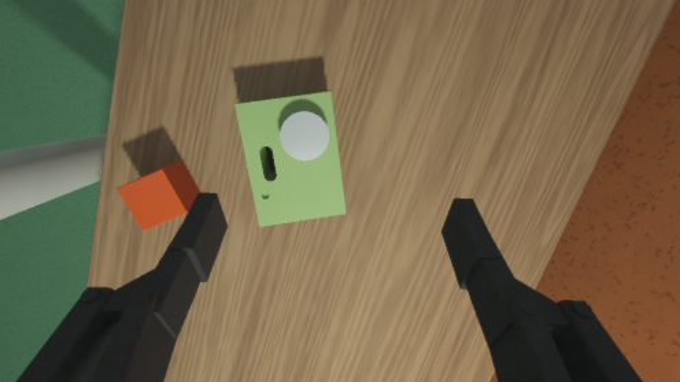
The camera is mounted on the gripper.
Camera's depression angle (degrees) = 71
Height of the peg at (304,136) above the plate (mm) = 13
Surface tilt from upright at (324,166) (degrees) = 90
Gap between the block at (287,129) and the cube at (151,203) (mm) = 64
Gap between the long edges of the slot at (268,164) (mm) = 13
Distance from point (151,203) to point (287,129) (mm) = 150
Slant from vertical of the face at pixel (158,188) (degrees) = 90
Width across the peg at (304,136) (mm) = 45
